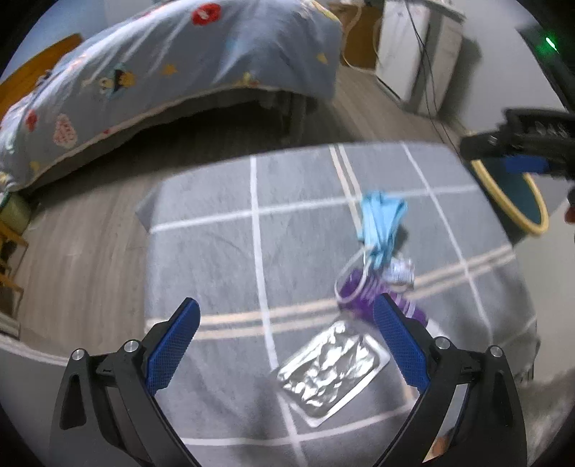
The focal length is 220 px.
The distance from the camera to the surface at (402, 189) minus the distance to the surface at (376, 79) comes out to -69.9 cm.
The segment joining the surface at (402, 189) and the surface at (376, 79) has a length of 116.0 cm.
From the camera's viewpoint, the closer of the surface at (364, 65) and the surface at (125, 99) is the surface at (125, 99).
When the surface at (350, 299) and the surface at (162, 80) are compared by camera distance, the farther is the surface at (162, 80).
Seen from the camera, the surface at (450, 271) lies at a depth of 21.3 cm.
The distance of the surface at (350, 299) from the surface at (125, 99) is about 76.6 cm.
